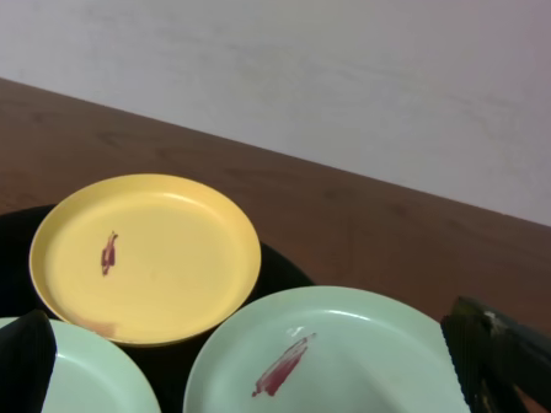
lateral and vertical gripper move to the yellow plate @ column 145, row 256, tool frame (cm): left 8.1; down 12.3
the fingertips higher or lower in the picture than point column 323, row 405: higher
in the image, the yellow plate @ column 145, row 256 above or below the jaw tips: above
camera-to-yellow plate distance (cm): 34.3
